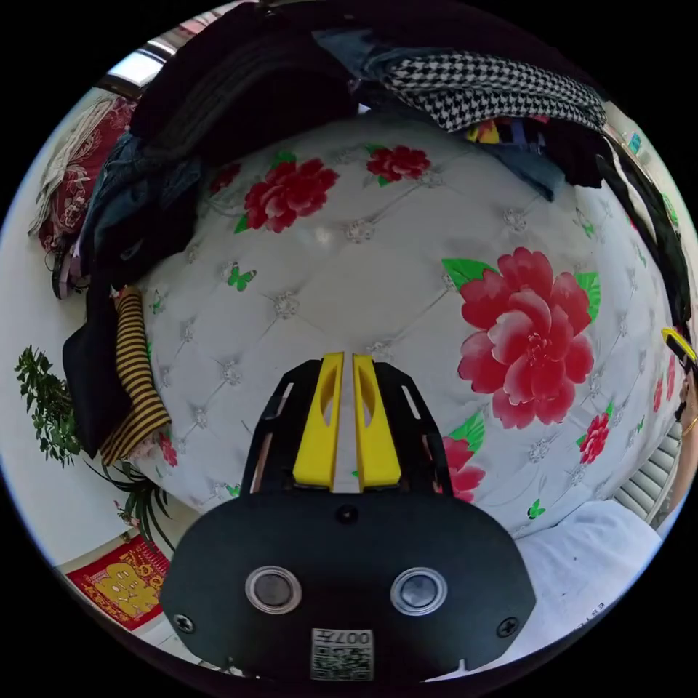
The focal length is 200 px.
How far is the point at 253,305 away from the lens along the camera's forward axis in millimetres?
258

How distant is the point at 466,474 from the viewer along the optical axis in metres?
0.206

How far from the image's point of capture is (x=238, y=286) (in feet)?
0.865

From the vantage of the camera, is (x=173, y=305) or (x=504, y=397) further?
(x=173, y=305)

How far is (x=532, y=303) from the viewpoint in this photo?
18.3cm

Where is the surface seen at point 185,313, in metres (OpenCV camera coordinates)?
(-0.304, -0.076, 0.291)

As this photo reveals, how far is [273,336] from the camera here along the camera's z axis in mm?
252

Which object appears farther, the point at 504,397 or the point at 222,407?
the point at 222,407

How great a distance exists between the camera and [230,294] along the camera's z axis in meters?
0.267

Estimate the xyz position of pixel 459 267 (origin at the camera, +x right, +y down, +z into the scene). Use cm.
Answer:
(12.2, -9.9, 20.2)

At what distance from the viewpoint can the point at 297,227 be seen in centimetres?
24.3

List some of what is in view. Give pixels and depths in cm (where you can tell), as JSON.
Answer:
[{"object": "plant", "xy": [51, 407]}, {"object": "quilt", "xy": [378, 268], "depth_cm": 22.3}, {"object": "striped garment", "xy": [135, 378]}]

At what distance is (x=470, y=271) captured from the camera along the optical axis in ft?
0.655

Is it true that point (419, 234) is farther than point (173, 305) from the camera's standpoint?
No

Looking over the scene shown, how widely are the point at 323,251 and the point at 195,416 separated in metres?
0.349

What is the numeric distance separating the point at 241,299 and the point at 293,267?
9.2cm

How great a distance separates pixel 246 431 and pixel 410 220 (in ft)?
1.190

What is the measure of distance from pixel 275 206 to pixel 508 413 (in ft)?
1.388
